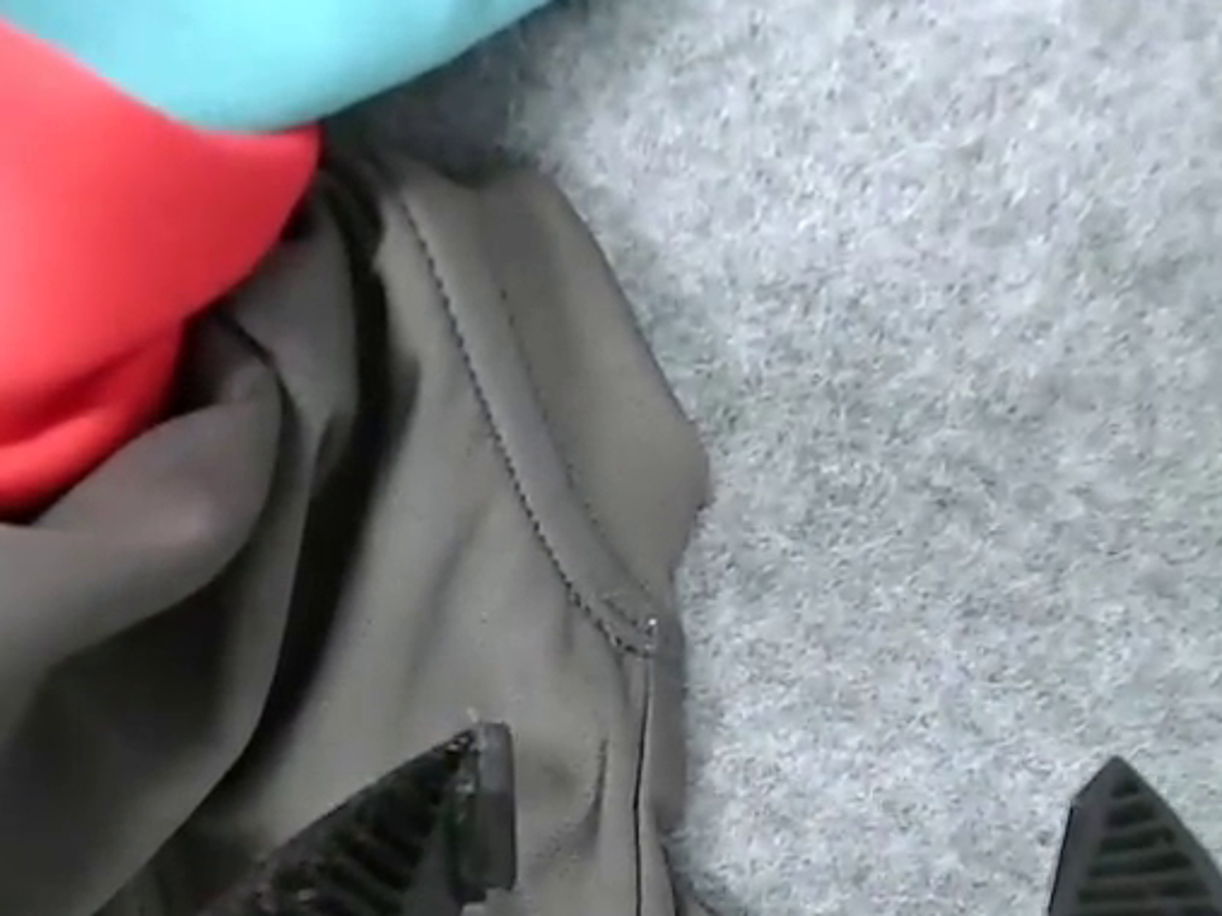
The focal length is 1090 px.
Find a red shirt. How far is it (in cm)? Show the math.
Pixel: (1, 268)
Endpoints: (62, 56), (62, 485)
Span in the image = 485 - 56 = 429 px
Real span: about 3.8 cm
Depth = focal length * real span / span in the image = 1090 * 3.8 / 429 = 9.7 cm
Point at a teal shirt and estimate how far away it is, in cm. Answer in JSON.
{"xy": [242, 51], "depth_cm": 9.8}
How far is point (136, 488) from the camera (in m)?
0.102
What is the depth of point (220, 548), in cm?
10.3
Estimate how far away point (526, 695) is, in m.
0.143
